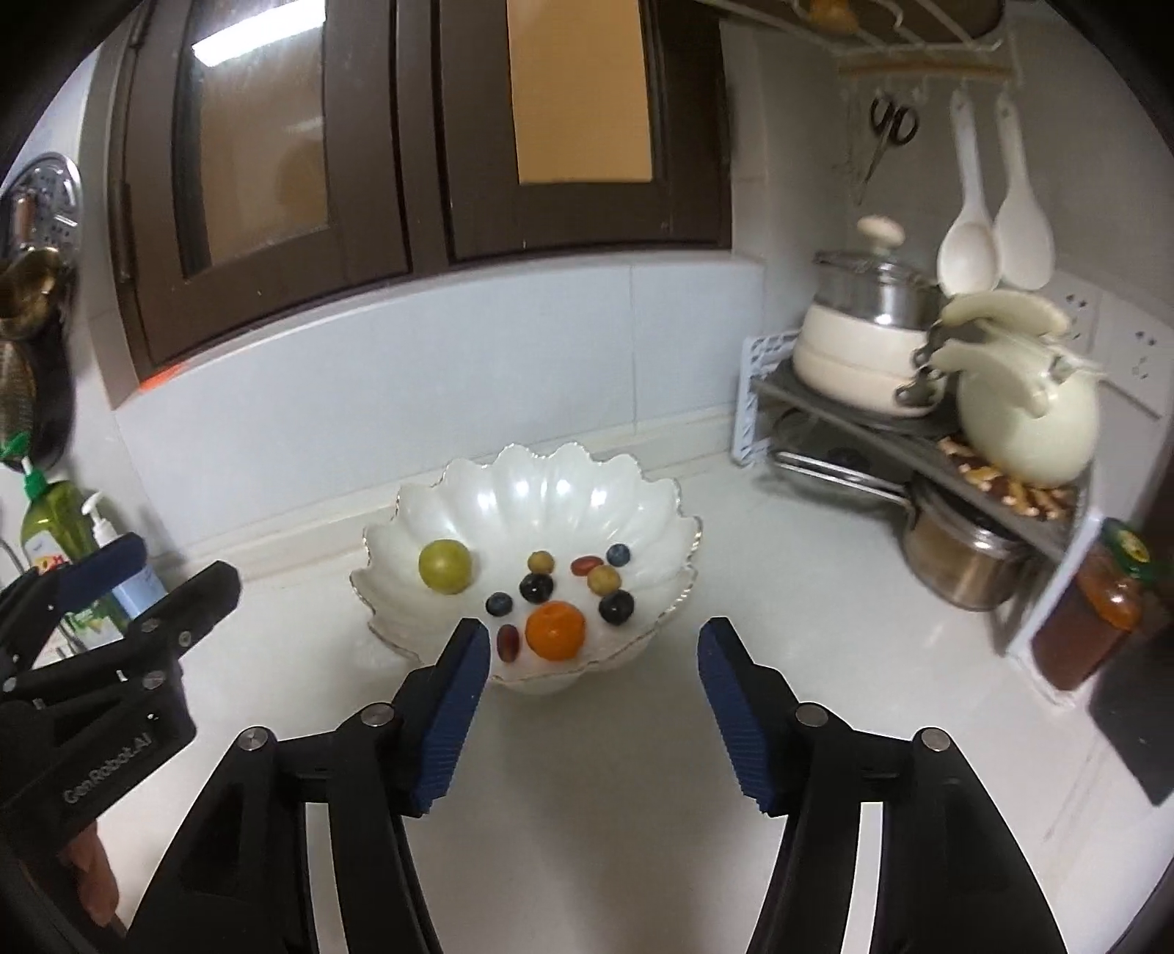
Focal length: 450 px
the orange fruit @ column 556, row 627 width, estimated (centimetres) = 4.3
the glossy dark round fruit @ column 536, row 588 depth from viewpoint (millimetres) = 364
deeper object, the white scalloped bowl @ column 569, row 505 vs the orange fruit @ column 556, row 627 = white scalloped bowl
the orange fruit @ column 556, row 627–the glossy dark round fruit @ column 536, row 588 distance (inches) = 2.3
